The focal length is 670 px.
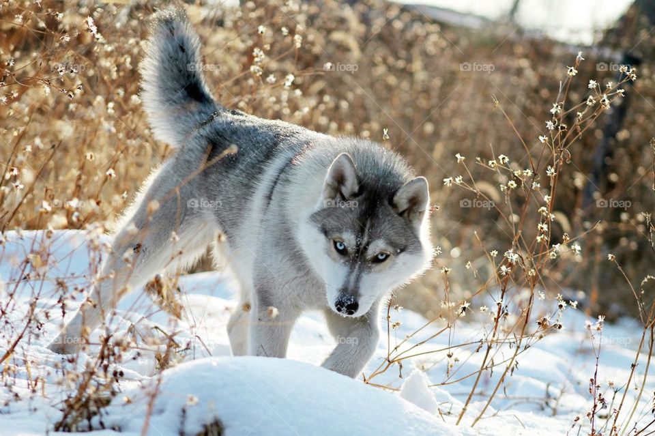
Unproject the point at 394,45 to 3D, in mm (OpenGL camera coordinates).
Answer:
(1161, 2981, -11500)

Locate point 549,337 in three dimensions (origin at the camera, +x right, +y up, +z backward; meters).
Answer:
(2.37, -1.27, -7.10)

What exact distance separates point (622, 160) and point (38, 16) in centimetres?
915

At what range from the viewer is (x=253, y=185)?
3.96m

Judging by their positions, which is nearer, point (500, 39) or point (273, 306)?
point (273, 306)

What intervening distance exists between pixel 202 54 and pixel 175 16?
774mm

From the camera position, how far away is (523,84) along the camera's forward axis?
1197 centimetres

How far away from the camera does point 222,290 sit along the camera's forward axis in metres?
5.73

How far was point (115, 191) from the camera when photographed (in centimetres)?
573

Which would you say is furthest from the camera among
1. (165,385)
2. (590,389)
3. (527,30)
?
(527,30)

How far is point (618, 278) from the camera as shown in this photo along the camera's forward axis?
32.4ft

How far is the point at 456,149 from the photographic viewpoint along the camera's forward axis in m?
10.7

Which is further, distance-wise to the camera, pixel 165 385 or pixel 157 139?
pixel 157 139

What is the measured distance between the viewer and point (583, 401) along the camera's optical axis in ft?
15.9

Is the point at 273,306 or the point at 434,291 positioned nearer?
the point at 273,306

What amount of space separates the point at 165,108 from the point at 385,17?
8520 mm

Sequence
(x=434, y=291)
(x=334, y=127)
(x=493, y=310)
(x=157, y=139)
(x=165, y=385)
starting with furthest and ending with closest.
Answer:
(x=434, y=291) → (x=334, y=127) → (x=157, y=139) → (x=493, y=310) → (x=165, y=385)

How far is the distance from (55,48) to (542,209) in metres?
3.01

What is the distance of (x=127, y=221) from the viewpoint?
4102mm

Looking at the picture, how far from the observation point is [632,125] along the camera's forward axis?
35.5 ft

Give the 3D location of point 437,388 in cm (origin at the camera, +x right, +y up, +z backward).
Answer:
(66, -102, -398)

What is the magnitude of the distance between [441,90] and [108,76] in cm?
699

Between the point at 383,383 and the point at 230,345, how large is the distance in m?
0.99
